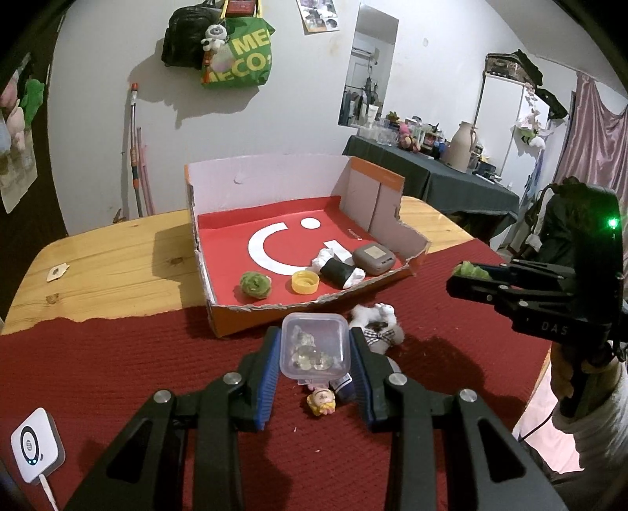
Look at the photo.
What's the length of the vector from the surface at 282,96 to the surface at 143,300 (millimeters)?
About 1223 mm
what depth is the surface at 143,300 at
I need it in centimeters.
About 22.6 cm
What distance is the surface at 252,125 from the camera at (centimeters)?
About 105.5 cm
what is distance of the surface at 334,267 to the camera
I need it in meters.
About 0.275 m
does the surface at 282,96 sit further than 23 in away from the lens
Yep
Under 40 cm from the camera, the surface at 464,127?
Nope
